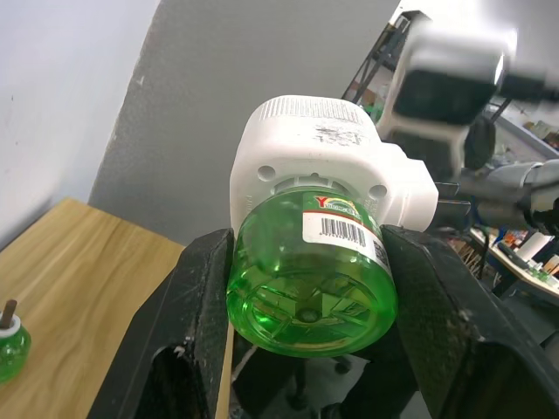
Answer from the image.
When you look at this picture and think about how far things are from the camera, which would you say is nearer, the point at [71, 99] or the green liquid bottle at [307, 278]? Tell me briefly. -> The green liquid bottle at [307, 278] is the nearer one.
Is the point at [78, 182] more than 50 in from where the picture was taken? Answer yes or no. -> No
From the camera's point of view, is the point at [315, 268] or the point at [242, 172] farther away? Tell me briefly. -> the point at [242, 172]
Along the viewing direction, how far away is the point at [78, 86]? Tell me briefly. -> It's roughly 17.9 in from the lens.
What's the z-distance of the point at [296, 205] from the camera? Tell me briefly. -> It's 3.4 in away.
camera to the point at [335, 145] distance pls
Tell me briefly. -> It's about 4.0 in away.
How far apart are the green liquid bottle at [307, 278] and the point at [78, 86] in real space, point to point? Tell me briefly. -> Straight line: 19.6 in.
